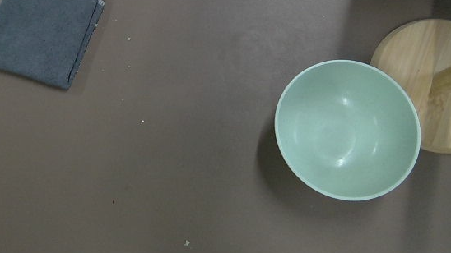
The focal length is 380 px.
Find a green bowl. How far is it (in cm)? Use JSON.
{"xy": [348, 130], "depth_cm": 40.4}
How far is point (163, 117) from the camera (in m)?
0.43
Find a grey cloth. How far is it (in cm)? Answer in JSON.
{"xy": [35, 37], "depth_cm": 45.5}
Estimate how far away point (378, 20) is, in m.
0.45
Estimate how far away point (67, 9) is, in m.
0.46
